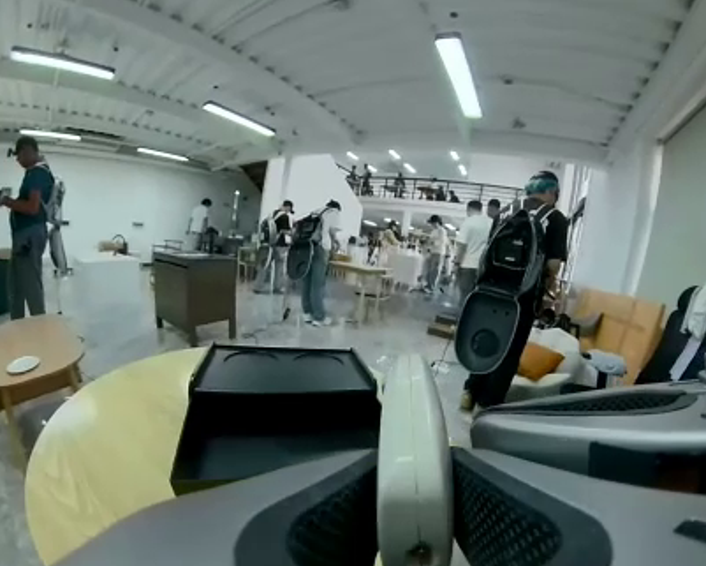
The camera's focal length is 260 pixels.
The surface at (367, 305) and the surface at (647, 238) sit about 3.47 metres from each other.
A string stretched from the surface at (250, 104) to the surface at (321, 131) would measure 1.21 metres.
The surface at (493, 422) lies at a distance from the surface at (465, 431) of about 1.77 metres.
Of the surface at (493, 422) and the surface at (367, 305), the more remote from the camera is the surface at (367, 305).
